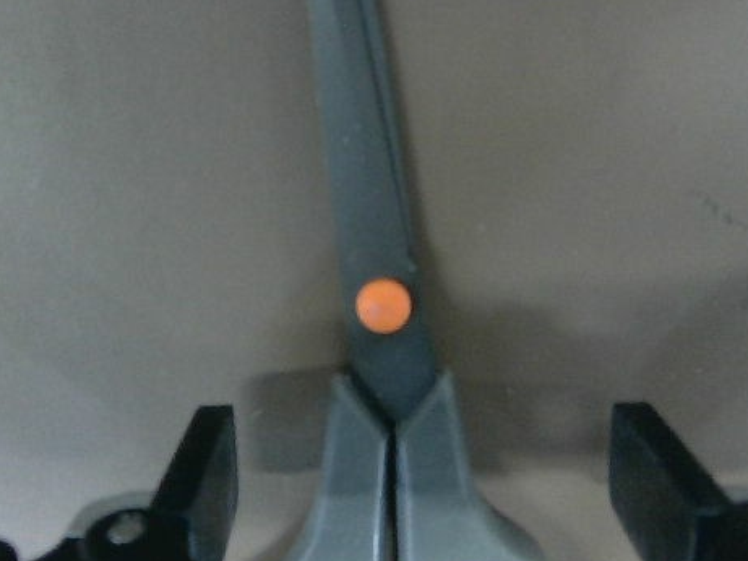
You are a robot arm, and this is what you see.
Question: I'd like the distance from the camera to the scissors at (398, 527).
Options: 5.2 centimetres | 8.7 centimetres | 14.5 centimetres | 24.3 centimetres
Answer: 14.5 centimetres

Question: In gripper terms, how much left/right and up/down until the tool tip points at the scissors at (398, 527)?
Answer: 0.5 centimetres to the left, 0.0 centimetres down.

